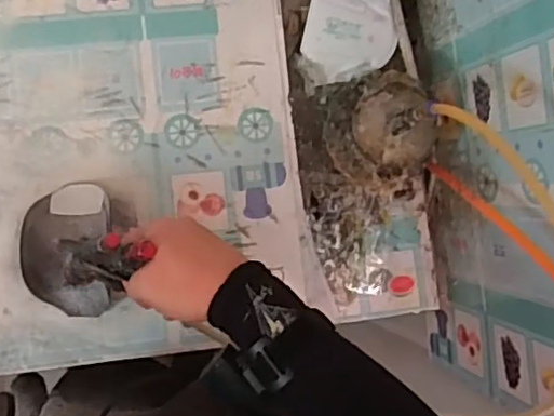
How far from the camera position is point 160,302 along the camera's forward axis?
0.479m

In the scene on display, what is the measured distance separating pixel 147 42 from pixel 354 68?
0.239 m

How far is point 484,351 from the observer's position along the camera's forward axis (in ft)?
2.302

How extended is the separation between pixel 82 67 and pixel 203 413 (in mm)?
398

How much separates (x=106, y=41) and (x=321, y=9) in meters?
0.248

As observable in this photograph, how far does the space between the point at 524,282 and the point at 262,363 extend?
0.288m

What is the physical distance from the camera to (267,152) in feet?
2.377

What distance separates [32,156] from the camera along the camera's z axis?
68.1cm

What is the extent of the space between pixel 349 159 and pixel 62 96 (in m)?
0.326

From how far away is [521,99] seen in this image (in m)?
0.570

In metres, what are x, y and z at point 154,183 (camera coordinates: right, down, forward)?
(-0.139, -0.028, 0.704)

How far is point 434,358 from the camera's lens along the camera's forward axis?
33.28 inches

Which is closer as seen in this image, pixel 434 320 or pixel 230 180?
pixel 230 180

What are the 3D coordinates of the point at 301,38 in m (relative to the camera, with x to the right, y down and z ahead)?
(0.027, -0.198, 0.730)

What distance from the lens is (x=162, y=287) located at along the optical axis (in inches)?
18.91

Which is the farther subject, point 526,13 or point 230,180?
point 230,180

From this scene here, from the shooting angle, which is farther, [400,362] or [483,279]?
[400,362]

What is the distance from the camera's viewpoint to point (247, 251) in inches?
28.15

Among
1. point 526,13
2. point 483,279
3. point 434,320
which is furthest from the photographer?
point 434,320

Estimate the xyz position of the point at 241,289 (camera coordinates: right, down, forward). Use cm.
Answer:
(-2.8, 6.0, 47.1)

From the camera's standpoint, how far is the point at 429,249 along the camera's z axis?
0.755 m

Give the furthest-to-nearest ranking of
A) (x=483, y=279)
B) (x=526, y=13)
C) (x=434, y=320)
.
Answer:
(x=434, y=320)
(x=483, y=279)
(x=526, y=13)

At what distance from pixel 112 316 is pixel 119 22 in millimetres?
330
